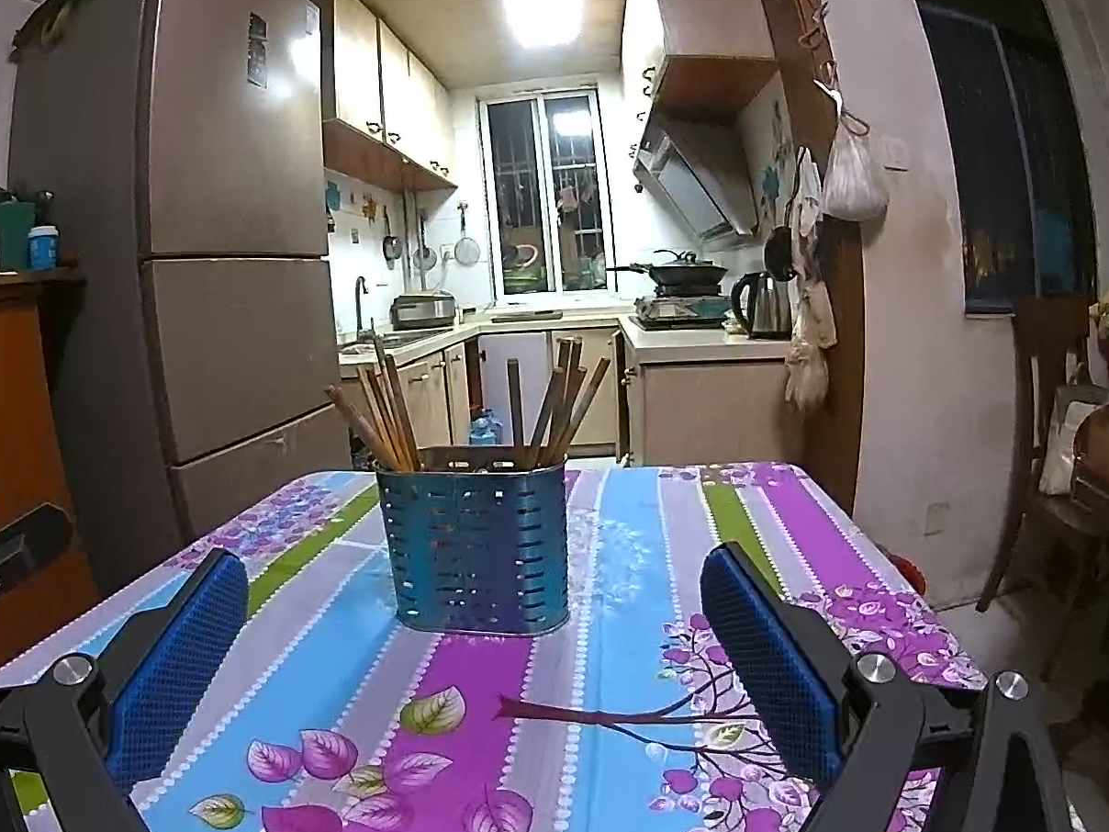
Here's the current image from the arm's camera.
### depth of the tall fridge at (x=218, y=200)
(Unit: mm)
Somewhere near 934 mm.

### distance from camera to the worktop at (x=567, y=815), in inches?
I'd estimate 9.1 in.

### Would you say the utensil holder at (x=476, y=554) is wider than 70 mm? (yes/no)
Yes.

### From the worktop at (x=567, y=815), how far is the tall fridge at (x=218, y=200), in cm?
My estimate is 104.0 cm.

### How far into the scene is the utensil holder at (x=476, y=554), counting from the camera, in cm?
The depth is 41.7 cm.

